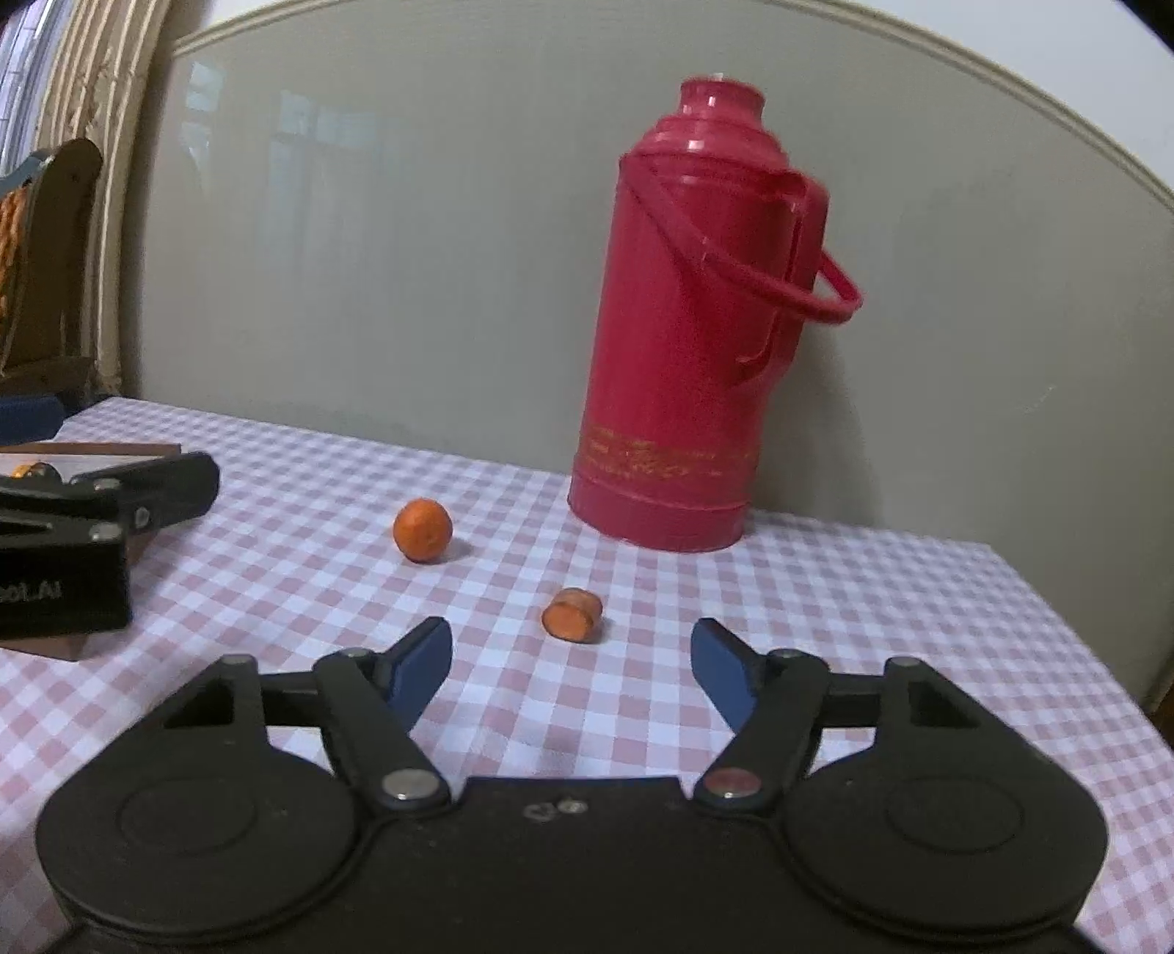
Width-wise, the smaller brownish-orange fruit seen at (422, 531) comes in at 3.8 cm.
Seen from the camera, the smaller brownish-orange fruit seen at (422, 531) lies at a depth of 32.5 cm.
